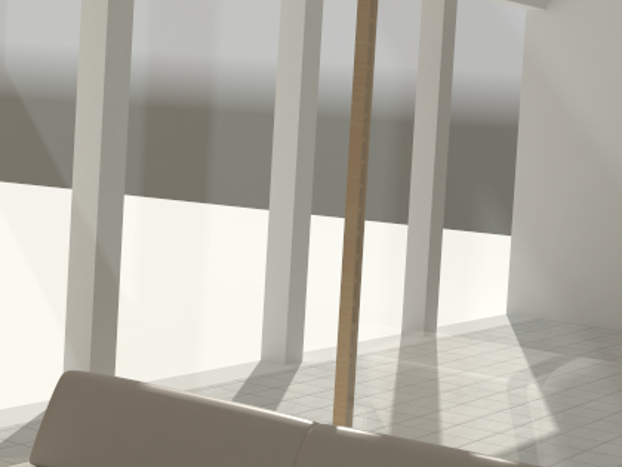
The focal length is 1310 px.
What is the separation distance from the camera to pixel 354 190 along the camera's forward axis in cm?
412

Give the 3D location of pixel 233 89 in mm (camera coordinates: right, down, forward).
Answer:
(-262, -485, 4427)

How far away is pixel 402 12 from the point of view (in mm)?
4004

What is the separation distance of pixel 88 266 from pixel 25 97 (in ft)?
2.33

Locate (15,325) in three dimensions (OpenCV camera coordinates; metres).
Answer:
(-1.13, 0.35, 5.08)

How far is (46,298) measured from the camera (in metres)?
4.97

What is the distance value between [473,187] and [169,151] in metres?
1.22

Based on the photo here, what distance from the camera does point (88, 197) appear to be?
4832 millimetres

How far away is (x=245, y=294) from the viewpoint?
14.5 ft

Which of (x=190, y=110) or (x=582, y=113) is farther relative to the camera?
(x=190, y=110)

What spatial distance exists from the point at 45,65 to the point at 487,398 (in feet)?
7.10

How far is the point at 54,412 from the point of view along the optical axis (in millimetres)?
3720

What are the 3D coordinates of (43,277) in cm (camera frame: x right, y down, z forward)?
(-101, 17, 498)

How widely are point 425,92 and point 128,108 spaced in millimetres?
1247

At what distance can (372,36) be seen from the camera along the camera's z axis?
407cm

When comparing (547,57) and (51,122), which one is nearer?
(547,57)

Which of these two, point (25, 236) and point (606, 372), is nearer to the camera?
point (606, 372)

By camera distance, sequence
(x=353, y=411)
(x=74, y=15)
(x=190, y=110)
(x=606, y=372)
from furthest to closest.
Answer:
(x=74, y=15)
(x=190, y=110)
(x=353, y=411)
(x=606, y=372)

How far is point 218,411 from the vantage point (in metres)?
3.44

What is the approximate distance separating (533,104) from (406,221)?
55 cm

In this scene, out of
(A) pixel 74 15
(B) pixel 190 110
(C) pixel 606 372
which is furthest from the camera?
(A) pixel 74 15

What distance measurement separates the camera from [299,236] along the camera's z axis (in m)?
4.29

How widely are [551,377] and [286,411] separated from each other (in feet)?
3.21
